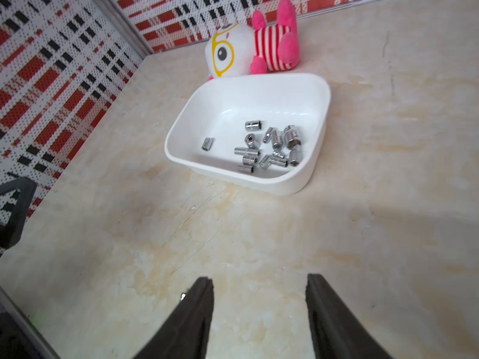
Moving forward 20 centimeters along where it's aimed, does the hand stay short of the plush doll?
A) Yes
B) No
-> A) Yes
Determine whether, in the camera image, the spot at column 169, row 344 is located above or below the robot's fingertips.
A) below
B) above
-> A) below
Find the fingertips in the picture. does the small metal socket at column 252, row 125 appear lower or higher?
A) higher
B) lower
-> A) higher
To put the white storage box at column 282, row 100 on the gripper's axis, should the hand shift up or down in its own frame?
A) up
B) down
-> A) up
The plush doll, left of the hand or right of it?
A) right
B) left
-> B) left
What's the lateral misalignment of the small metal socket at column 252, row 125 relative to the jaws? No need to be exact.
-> left: 1 centimeter
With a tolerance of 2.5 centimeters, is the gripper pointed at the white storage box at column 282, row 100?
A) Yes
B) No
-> B) No
